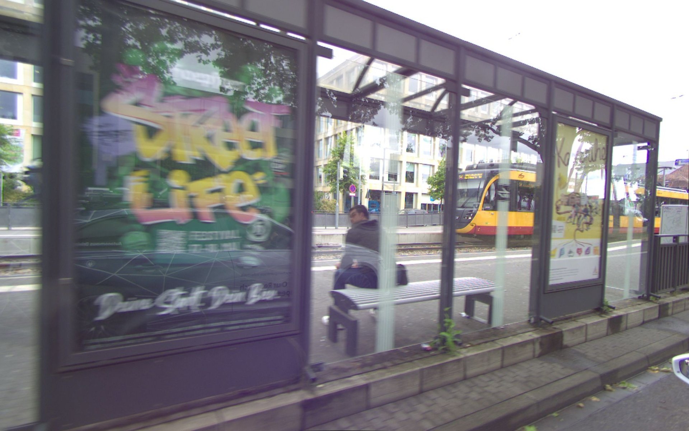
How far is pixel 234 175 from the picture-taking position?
85.1 inches

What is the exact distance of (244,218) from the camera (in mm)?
2167

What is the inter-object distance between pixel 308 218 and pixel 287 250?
9.5 inches

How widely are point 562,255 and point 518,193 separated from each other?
14.8 metres

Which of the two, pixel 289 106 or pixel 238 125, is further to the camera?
pixel 289 106

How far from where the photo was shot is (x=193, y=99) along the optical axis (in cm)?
199

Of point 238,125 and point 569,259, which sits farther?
point 569,259

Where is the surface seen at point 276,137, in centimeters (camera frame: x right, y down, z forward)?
(-45, -49, 224)

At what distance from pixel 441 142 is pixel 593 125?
261cm

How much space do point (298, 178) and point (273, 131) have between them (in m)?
0.32

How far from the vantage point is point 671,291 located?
5700 millimetres

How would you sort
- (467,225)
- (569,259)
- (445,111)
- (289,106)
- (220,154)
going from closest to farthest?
(220,154) → (289,106) → (445,111) → (569,259) → (467,225)

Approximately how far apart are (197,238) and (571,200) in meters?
4.02

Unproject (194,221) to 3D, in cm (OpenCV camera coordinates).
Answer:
(-88, 2, 203)

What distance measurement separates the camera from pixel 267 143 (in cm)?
223

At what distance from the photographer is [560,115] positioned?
3790 millimetres

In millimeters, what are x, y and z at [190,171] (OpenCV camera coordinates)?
(-903, -257, 2034)

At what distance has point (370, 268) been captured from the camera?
316 centimetres

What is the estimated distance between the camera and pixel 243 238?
2168 mm

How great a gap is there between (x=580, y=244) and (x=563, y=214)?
20.5 inches

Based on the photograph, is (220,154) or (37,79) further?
(220,154)

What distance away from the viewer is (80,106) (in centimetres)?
172

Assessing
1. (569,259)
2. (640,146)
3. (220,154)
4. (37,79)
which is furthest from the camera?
(640,146)
